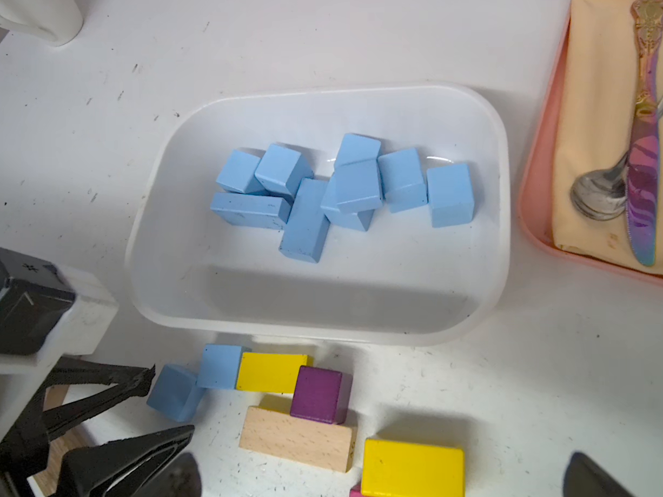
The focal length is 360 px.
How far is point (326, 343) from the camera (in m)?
0.267
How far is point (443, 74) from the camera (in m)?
0.326
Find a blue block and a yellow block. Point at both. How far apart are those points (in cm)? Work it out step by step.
Blue block: at (451, 194), depth ≈ 25.2 cm
Yellow block: at (408, 471), depth ≈ 20.7 cm
Difference in the image plane ≈ 15.8 cm
Depth difference = 25.2 - 20.7 = 4.5 cm
Total distance = sqrt(difference in the image plane^2 + depth difference^2) = sqrt(15.8^2 + 4.5^2) = 16.4 cm
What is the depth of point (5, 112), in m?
0.418
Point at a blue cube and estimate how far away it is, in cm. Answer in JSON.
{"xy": [404, 183], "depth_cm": 26.1}
